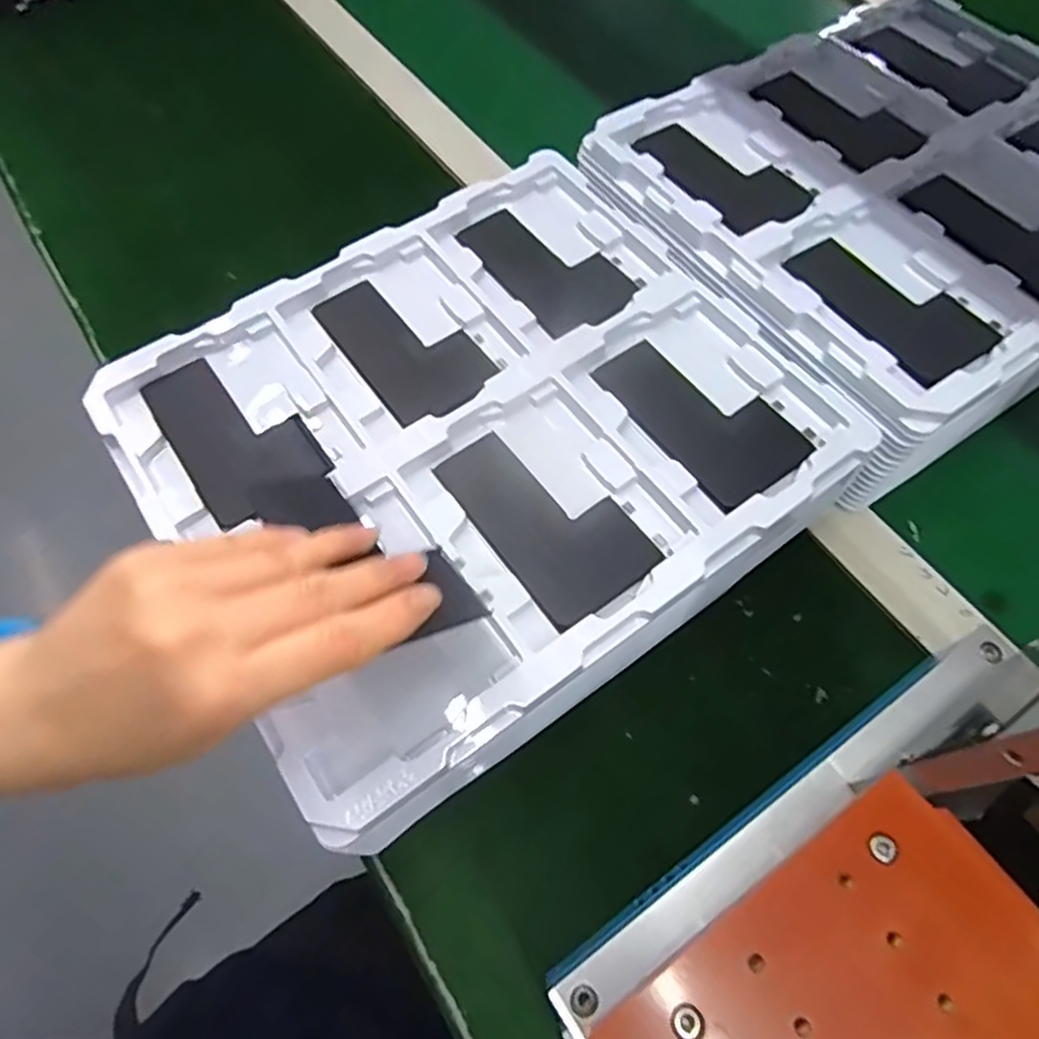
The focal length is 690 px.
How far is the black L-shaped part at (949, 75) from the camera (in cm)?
48.2
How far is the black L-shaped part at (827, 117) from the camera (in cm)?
45.8
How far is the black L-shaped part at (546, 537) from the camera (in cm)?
33.4
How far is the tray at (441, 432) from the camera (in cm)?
38.4
